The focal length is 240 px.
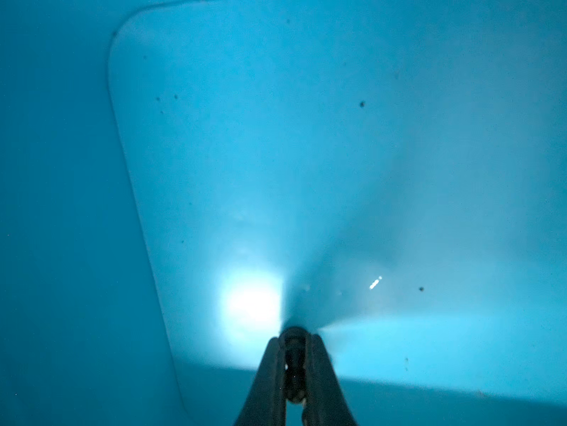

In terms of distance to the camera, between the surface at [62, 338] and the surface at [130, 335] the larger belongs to the surface at [130, 335].
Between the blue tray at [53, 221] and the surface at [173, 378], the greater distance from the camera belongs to the surface at [173, 378].
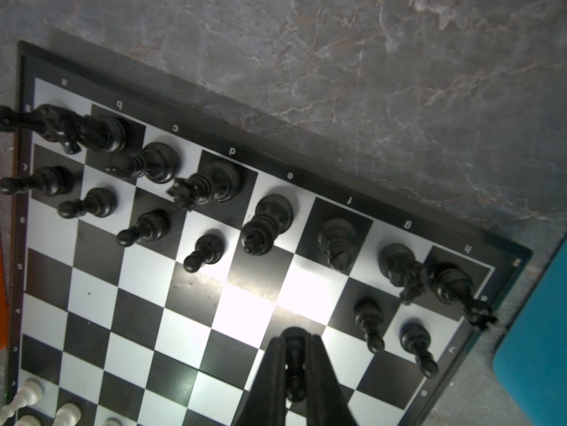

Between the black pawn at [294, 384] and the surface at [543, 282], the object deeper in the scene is the surface at [543, 282].
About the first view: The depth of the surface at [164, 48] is 8 cm.
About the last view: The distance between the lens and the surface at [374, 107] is 12 cm.
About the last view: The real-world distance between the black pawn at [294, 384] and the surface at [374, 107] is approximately 12 cm.
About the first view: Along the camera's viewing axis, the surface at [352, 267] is 9 cm out.
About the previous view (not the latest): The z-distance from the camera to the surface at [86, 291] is 8 cm.
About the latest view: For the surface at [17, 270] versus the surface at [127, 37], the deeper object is the surface at [17, 270].
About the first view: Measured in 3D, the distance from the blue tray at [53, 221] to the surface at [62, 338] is 3 cm.
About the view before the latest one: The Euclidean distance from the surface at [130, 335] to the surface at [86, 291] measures 3 cm.
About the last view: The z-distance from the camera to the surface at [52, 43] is 14 cm.
